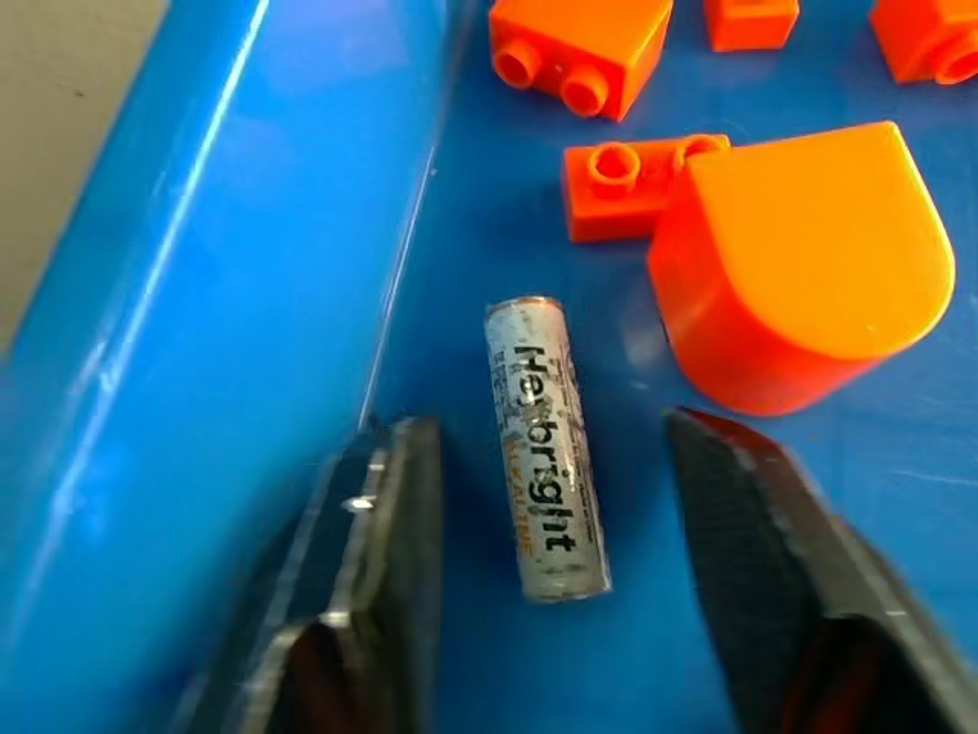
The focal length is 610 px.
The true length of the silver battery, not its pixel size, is 46 mm.
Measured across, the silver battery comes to 13 mm.
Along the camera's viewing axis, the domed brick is 78 mm out.
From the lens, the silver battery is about 91 mm away.
